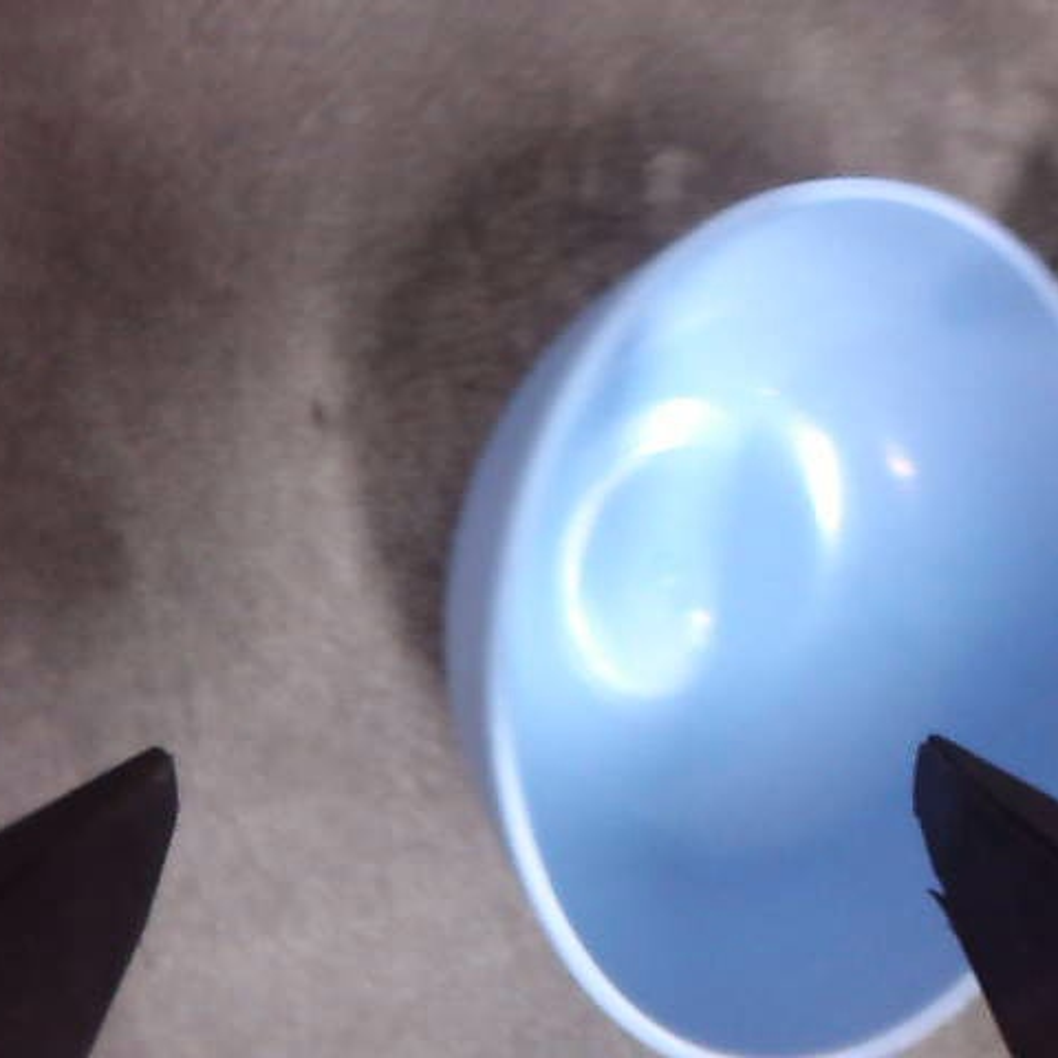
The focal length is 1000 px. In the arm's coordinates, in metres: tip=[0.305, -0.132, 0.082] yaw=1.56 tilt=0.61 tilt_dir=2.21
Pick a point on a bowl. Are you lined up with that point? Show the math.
Bowl: at (799, 616)
Spot straight below the gripper: (388, 697)
Gap right in the image: about 0.090 m
Gap up in the image: about 0.011 m
Image right, in the arm's axes = (cos(yaw), sin(yaw)) = (cos(1.56), sin(1.56)) = (0.011, 1.000)
Image up, in the arm's axes = (-sin(yaw), cos(yaw)) = (-1.000, 0.011)
Move = gap right * image right + gap up * image up = 0.090 * (0.011, 1.000) + 0.011 * (-1.000, 0.011) = (-0.010, 0.090) m
Goal = tip + move = (0.305, -0.132) + (-0.010, 0.090) = (0.295, -0.042) m
Distance to move = sqrt((-0.010)^2 + 0.090^2) = 0.091 m
Lined up (within 0.02 m)? 0.091 >= 0.02, so no
